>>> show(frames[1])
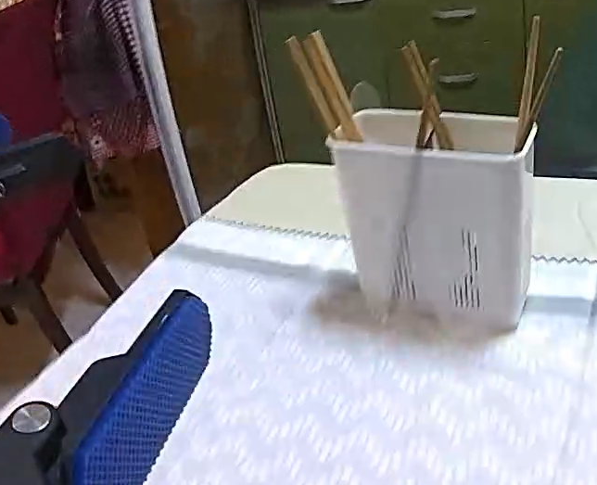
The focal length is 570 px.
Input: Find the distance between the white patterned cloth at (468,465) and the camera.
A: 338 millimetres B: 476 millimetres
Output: A
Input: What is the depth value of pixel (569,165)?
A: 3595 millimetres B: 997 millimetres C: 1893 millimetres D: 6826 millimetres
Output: C
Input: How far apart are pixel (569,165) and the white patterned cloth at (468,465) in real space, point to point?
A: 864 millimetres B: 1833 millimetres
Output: B
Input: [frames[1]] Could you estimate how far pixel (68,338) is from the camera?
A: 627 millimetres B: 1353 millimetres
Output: B
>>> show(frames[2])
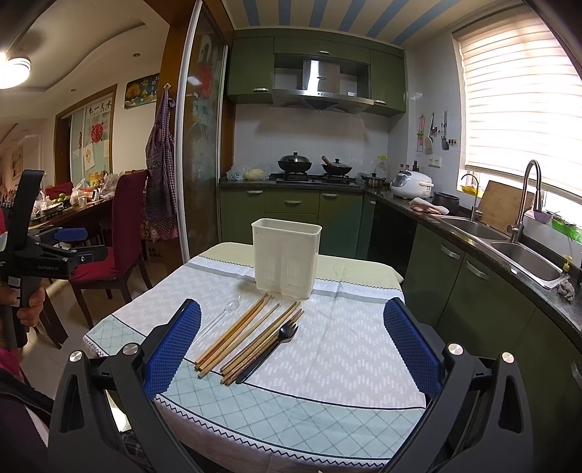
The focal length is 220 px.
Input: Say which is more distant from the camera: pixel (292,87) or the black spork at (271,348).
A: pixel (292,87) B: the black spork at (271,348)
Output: A
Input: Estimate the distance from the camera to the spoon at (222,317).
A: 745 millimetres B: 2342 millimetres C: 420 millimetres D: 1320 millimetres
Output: C
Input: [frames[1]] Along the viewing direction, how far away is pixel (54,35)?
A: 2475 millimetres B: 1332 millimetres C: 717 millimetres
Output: B
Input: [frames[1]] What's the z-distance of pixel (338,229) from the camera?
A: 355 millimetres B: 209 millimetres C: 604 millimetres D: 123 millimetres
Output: C
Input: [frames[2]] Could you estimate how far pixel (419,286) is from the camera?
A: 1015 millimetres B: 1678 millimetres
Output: A
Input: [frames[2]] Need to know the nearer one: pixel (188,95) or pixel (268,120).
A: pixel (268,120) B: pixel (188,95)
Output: B
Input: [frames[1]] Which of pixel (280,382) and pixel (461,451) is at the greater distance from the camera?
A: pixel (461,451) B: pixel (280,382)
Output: B
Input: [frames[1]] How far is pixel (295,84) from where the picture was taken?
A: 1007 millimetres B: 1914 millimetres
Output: B
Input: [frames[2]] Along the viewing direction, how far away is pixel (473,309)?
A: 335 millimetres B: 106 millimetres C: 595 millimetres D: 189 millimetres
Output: C
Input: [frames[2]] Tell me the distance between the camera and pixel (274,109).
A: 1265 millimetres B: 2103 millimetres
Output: B
